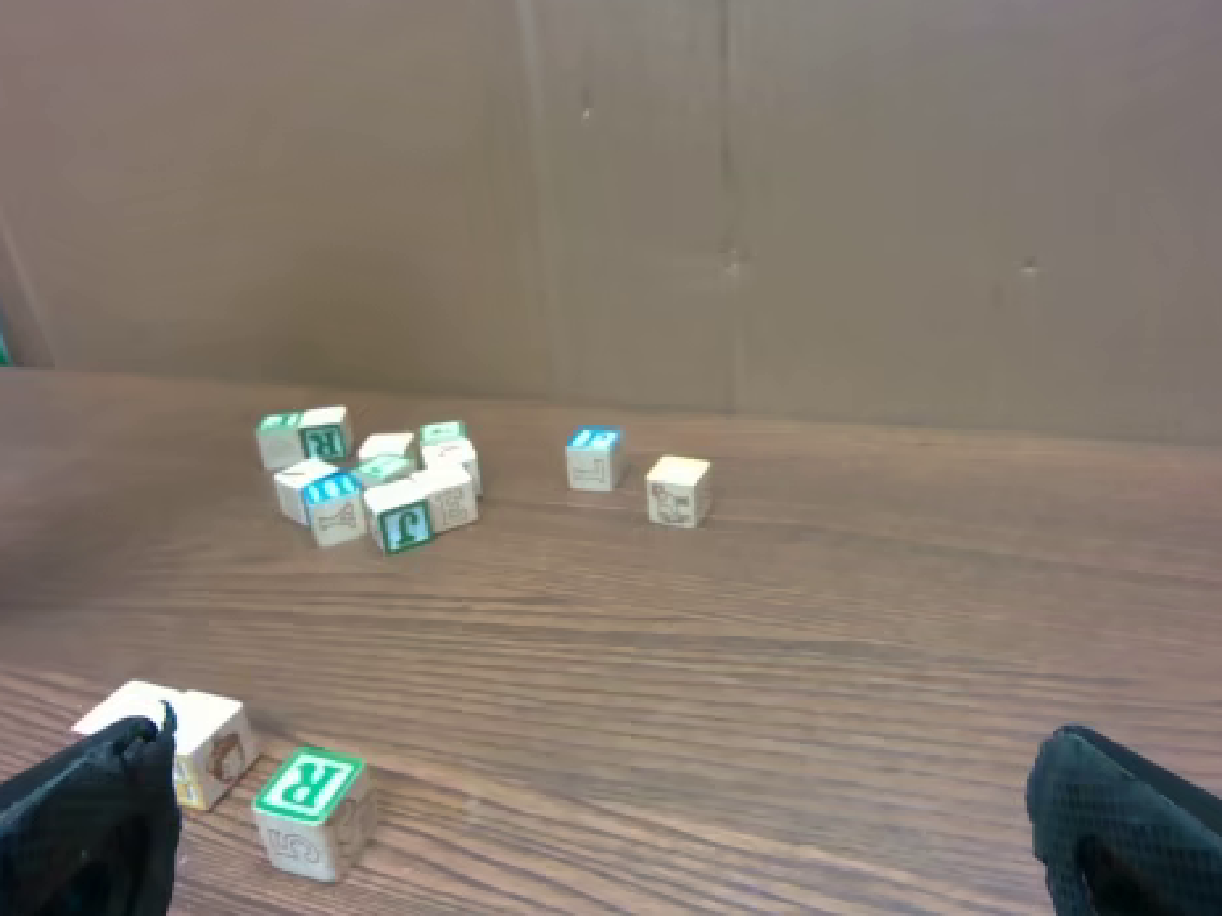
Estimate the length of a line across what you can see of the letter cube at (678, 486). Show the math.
Physical size ≈ 4.0 cm
Endpoints: (678, 458), (678, 526)
Size in pixels = 526 − 458 = 68 px
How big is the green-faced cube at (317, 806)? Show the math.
Physical size ≈ 4.3 cm
Endpoints: (287, 869), (343, 756)
Size in pixels = √((343 − 287)² + (869 − 756)²) = 126 px
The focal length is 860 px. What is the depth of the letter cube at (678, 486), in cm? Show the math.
Distance = focal length × physical size ÷ size in pixels = 860 × 4.0 ÷ 68 = 50.6 cm
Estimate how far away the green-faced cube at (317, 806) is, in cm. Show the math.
Distance = focal length × physical size ÷ size in pixels = 860 × 4.3 ÷ 126 = 29.3 cm
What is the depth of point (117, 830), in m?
0.082
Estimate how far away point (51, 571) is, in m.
0.511
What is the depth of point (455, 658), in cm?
40.9
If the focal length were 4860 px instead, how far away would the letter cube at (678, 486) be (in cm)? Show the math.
Distance = focal length × physical size ÷ size in pixels = 4860 × 4.0 ÷ 68 = 285.9 cm
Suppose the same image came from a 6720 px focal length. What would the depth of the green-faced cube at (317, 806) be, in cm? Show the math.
Distance = focal length × physical size ÷ size in pixels = 6720 × 4.3 ÷ 126 = 229.3 cm
